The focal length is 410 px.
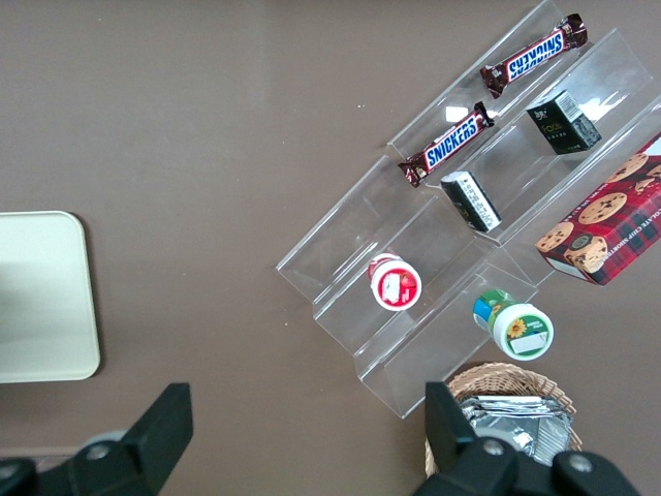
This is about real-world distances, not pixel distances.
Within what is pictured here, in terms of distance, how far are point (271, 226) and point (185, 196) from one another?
0.428ft

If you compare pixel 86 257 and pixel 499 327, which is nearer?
pixel 499 327

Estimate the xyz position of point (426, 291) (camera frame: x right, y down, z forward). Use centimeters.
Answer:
(13.0, 6.8, 59.6)

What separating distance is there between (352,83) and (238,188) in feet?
0.727

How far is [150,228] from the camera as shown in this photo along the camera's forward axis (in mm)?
600

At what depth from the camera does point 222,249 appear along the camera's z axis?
0.606 m

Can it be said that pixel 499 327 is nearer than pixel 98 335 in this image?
Yes

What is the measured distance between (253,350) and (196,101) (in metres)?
0.373

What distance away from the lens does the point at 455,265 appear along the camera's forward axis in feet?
1.996

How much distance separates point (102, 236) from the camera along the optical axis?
59.9 centimetres

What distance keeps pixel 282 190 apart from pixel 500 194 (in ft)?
1.042

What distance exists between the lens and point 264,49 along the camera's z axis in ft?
1.870

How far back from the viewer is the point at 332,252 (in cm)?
60.9

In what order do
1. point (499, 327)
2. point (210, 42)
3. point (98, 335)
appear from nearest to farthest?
point (499, 327) → point (210, 42) → point (98, 335)

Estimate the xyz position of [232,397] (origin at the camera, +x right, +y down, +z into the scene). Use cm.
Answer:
(-16.1, 23.6, 63.6)

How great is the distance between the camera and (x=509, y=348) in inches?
14.63

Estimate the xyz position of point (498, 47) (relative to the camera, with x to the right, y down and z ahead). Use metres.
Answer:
(0.225, -0.276, 0.575)

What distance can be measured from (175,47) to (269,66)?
0.424 ft

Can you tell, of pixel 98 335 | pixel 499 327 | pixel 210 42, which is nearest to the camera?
pixel 499 327

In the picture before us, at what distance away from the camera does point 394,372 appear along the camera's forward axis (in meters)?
0.545

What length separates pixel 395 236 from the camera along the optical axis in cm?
59.1

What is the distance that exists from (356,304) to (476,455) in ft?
1.616
